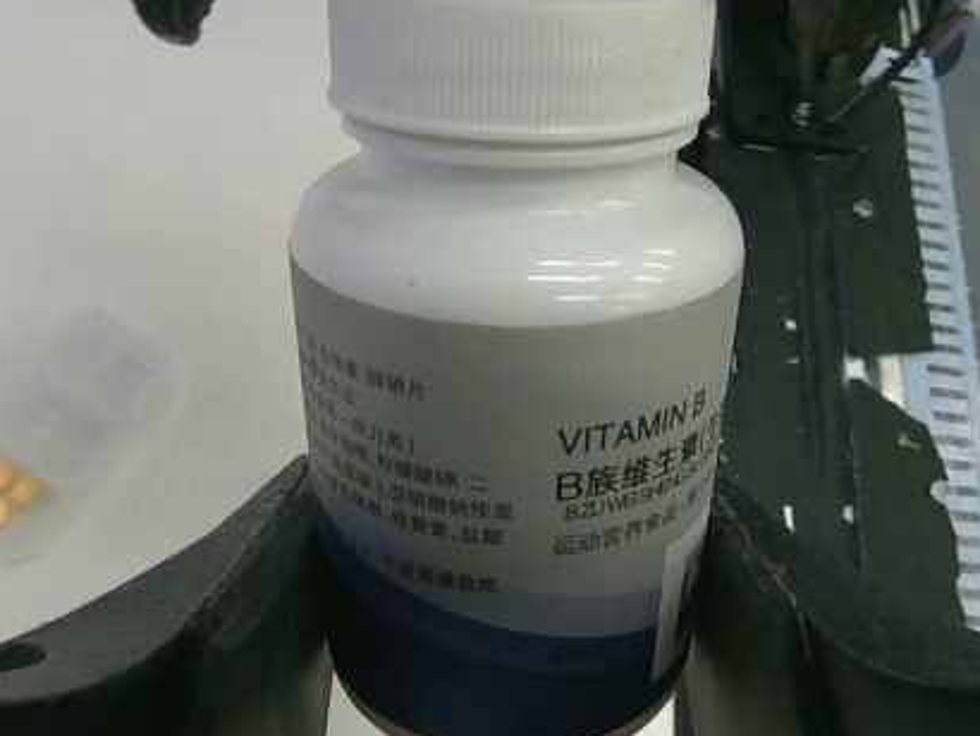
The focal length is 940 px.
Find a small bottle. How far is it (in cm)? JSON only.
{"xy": [515, 273], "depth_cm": 8.4}
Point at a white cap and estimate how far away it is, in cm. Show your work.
Position in the image: (445, 51)
Endpoints: (331, 54), (708, 54)
Size in pixels = 708 - 331 = 377 px
True size ~ 3.5 cm
Depth = focal length * true size / size in pixels = 940 * 3.5 / 377 = 8.7 cm
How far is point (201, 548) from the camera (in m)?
0.105
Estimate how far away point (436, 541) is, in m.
0.097
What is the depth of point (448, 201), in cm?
8.6
